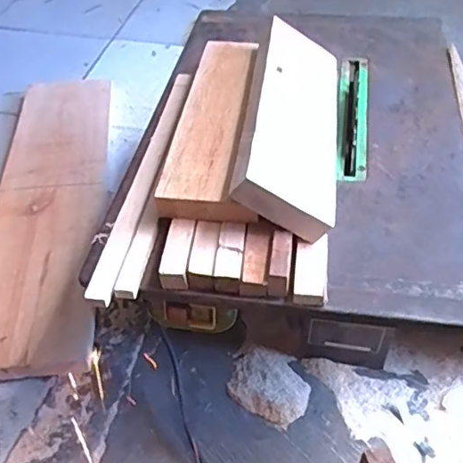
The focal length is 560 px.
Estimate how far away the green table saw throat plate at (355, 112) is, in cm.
60.8
